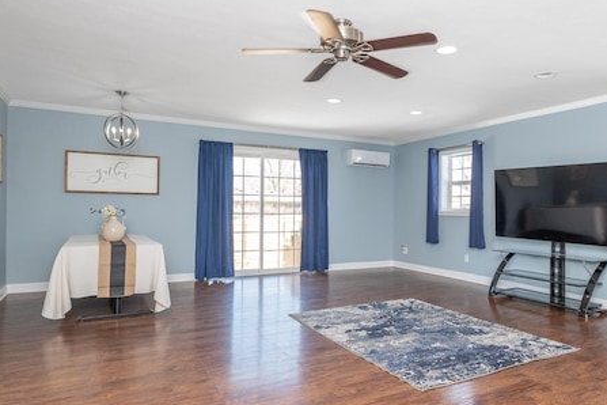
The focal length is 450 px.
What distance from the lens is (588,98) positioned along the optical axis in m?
4.91

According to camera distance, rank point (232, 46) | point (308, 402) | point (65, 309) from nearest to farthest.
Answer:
point (308, 402)
point (232, 46)
point (65, 309)

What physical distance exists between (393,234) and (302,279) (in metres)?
2.33

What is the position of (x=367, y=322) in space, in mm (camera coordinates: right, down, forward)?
(631, 1177, 4331)

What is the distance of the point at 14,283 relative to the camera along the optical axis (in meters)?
5.98

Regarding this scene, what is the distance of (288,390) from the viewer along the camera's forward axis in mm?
2762

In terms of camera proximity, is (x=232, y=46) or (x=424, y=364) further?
(x=232, y=46)

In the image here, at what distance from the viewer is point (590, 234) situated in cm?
464

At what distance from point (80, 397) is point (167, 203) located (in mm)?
4224

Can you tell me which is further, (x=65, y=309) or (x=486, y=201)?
(x=486, y=201)

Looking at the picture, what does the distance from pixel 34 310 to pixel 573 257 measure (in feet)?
19.7

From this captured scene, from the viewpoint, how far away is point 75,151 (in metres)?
6.29

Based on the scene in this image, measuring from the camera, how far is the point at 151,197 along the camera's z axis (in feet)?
21.8

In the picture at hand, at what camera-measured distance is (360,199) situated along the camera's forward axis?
8062mm

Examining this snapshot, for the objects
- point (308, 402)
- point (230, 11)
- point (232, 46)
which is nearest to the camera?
point (308, 402)

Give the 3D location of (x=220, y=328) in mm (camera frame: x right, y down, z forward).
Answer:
(-751, 1162, 4207)

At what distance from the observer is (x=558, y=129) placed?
17.5 feet

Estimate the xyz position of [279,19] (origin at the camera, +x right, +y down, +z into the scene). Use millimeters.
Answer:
(-155, -1234, 3131)

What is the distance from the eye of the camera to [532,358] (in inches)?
127

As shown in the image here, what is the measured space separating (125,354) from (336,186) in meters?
4.98

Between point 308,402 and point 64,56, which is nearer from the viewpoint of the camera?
point 308,402

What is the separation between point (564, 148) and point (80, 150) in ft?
20.4

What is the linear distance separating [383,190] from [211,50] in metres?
5.10
